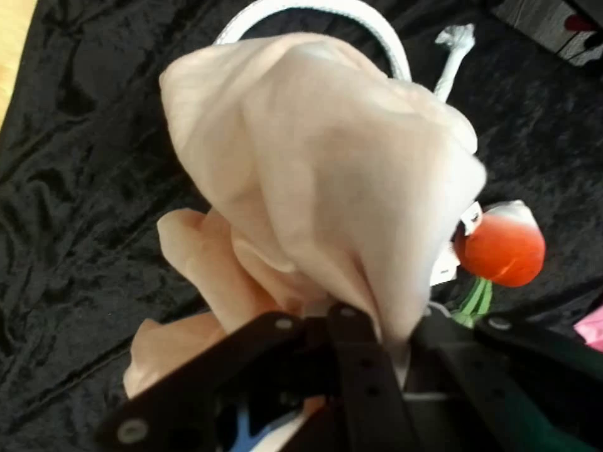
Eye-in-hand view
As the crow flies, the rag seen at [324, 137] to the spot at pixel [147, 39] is 272mm.
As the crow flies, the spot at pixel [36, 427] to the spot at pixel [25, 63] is 355mm.
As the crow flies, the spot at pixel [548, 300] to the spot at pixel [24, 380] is 567mm.
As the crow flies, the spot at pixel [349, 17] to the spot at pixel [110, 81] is 197mm.
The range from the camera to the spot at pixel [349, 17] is 375mm.
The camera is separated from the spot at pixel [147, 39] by 353mm.
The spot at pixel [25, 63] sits 339mm from the camera.
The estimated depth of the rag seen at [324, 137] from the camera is 144mm.
